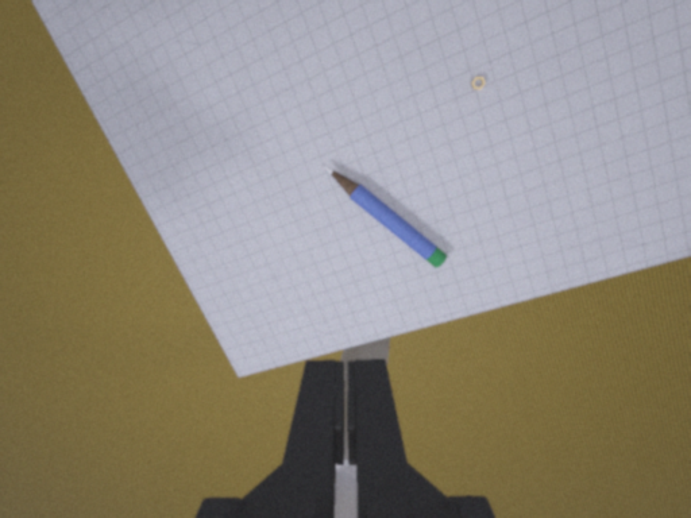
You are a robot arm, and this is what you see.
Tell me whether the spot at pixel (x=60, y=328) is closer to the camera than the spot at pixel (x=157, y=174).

No

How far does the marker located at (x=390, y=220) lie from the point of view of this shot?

355 mm

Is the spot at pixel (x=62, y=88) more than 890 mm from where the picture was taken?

Yes

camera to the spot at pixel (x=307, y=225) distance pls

388 mm

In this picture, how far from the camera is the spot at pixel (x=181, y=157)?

386 mm

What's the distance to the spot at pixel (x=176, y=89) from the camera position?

364 mm

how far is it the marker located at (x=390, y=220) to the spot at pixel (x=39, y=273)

1846 mm

